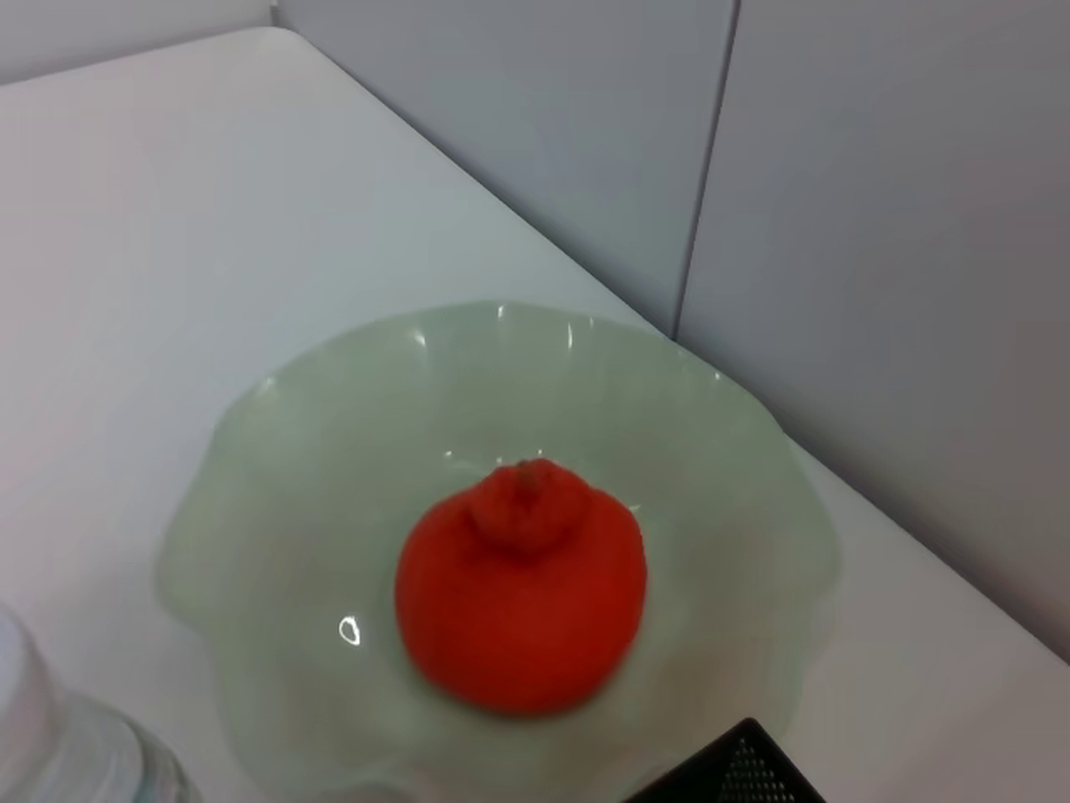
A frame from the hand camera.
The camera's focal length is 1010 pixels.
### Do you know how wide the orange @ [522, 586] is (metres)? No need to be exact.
0.08

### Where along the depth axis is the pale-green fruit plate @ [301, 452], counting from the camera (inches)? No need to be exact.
15

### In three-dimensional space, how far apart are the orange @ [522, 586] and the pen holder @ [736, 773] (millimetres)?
106

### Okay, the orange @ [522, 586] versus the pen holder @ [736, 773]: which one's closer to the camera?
pen holder

